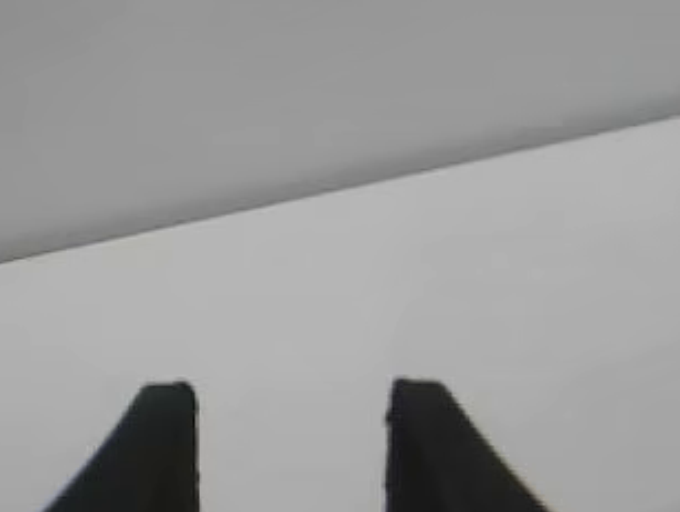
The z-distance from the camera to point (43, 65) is 39.5 centimetres.
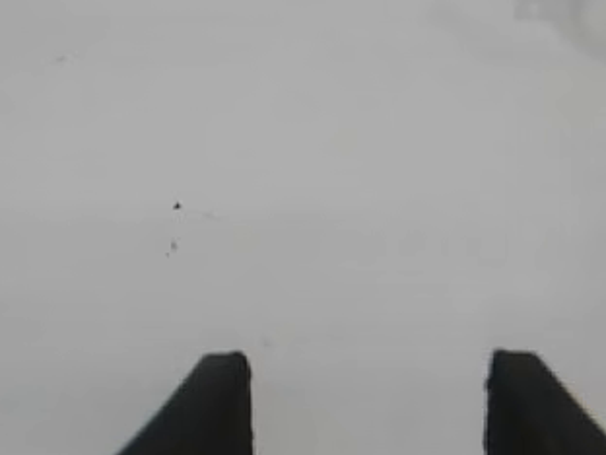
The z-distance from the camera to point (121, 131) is 46.6 centimetres.
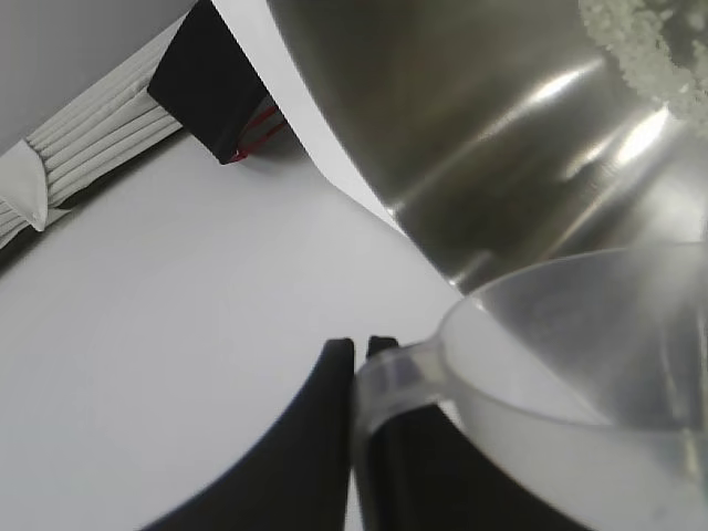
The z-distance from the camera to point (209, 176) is 52.7 centimetres.
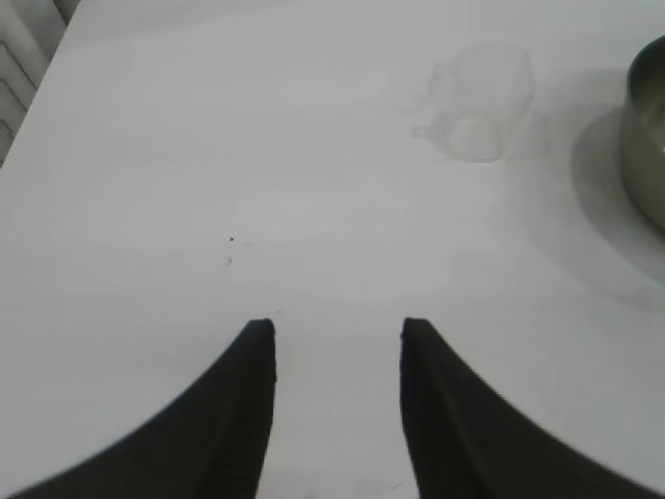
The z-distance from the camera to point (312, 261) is 42.7 centimetres.
